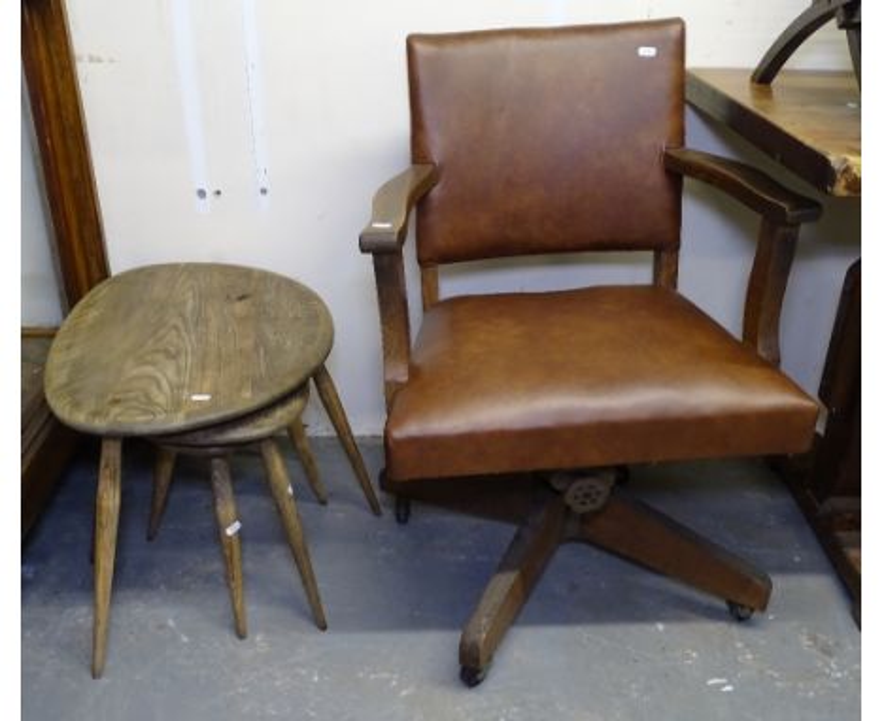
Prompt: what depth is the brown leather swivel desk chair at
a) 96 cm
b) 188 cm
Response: b

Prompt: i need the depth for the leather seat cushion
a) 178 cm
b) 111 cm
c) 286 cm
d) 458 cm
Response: a

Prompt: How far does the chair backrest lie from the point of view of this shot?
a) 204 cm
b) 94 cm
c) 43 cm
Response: a

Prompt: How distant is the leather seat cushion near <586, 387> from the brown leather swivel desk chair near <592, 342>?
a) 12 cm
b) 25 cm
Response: a

